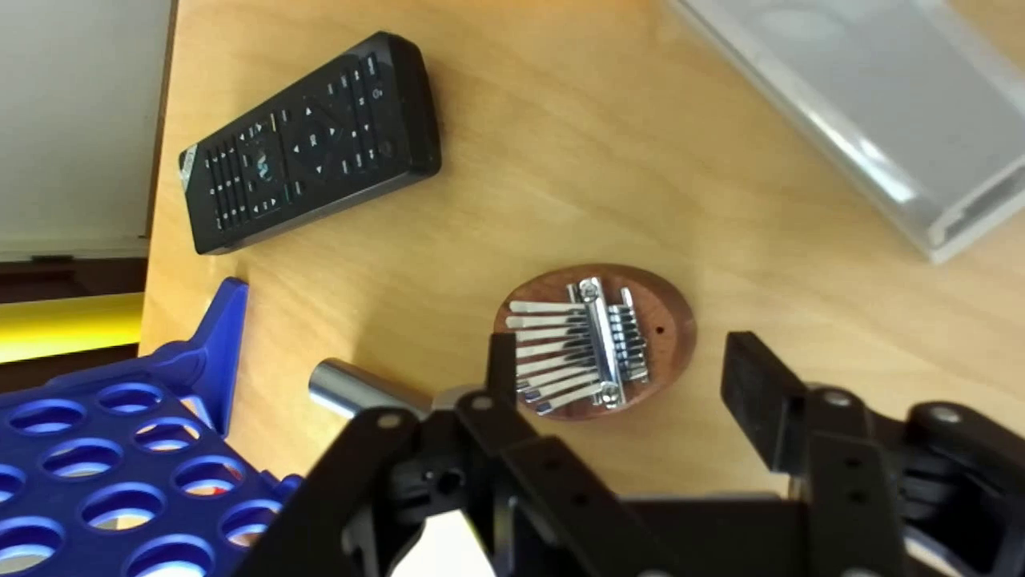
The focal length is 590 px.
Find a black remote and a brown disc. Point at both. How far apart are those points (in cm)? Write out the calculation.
Black remote: at (336, 143), depth ≈ 23.8 cm
Brown disc: at (667, 325), depth ≈ 18.6 cm
Gap across the image ≈ 14.0 cm
Depth gap = 23.8 - 18.6 = 5.2 cm
Total distance = √(gap across the image² + depth gap²) = √(14.0² + 5.2²) = 14.9 cm
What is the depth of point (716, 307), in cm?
19.0
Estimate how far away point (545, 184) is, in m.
0.220
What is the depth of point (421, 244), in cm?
25.8
